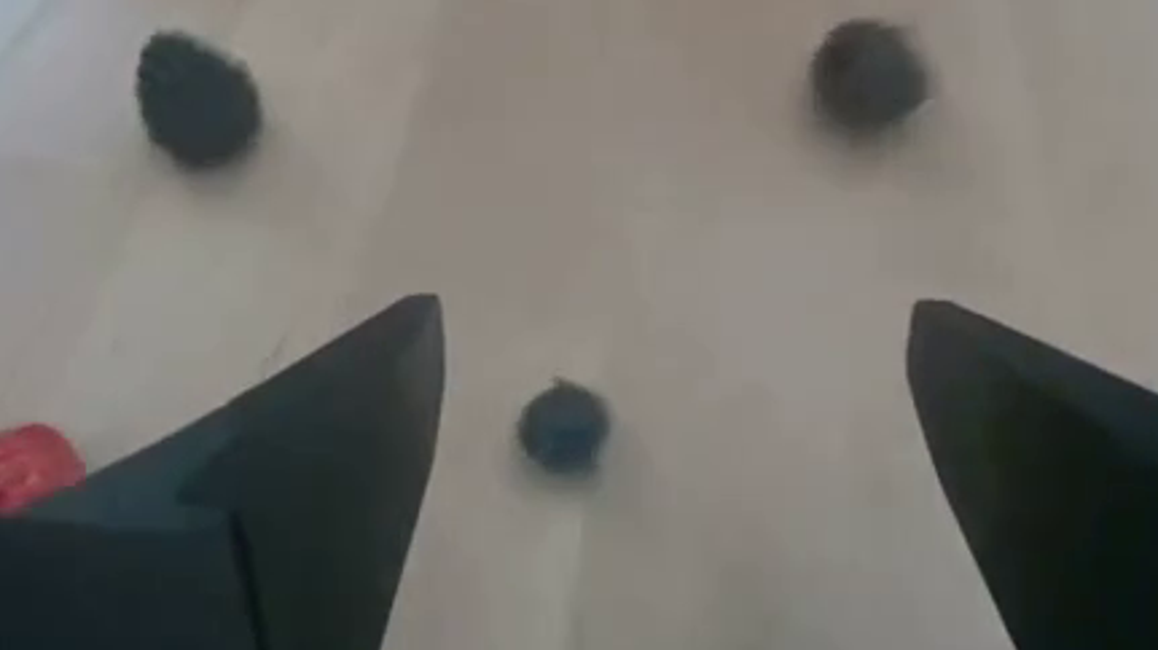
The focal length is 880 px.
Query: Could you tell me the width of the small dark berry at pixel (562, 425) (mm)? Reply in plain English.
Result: The real width of the small dark berry at pixel (562, 425) is roughly 14 mm.
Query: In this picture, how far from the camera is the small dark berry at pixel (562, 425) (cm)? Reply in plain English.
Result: In this image, the depth of the small dark berry at pixel (562, 425) is roughly 14.5 cm.
